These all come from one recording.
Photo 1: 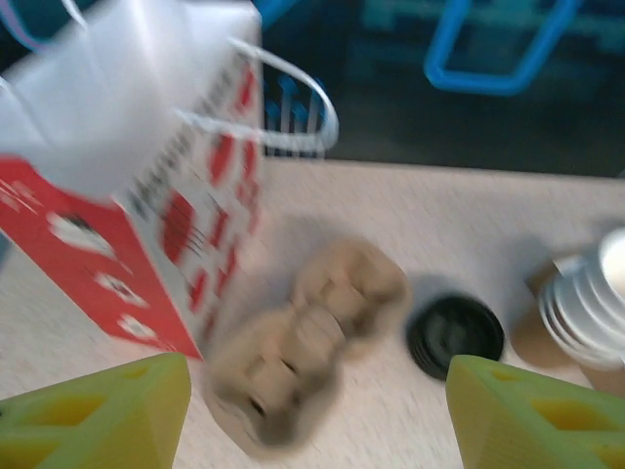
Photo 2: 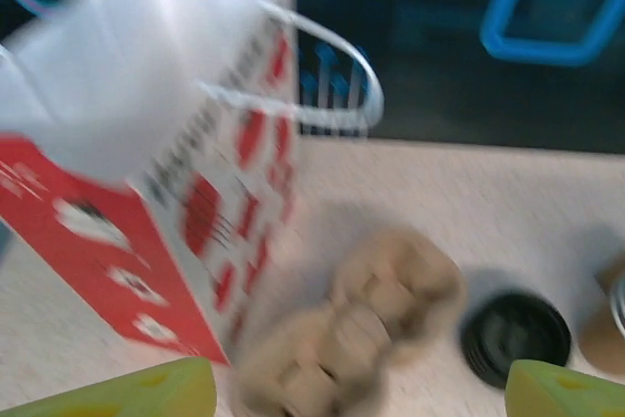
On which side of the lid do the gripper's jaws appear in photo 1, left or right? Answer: Left.
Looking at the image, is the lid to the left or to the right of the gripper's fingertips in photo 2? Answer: Right.
